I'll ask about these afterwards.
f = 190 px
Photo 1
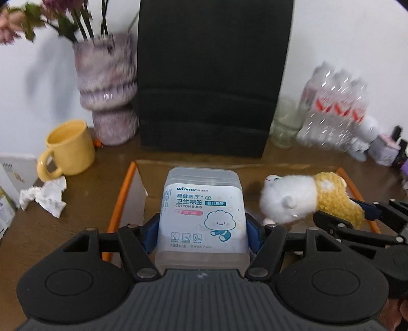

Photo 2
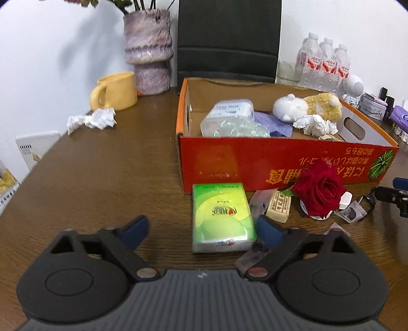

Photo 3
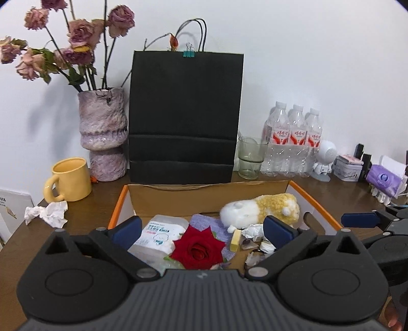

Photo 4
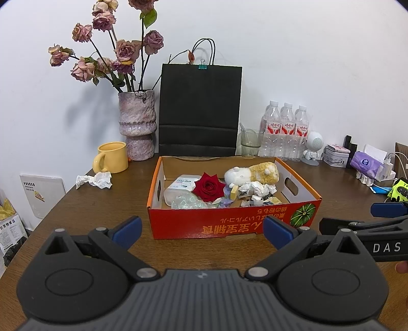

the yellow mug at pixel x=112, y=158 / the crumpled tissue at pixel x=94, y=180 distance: 9.0cm.
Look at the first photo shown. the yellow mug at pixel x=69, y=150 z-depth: 28.1cm.
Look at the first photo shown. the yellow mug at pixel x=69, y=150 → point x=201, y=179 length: 28.0cm.
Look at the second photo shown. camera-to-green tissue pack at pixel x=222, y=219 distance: 15.2cm.
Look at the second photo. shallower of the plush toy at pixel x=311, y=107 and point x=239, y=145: Point x=239, y=145.
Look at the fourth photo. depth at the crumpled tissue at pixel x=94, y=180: 46.7cm.
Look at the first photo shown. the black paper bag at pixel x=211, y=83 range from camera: 30.2cm.
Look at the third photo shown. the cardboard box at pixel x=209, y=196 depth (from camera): 35.2cm.
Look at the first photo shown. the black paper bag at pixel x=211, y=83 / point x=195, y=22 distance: 11.4cm.
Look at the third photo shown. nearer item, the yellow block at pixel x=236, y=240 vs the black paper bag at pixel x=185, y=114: The yellow block.
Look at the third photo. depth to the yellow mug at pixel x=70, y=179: 34.5cm.
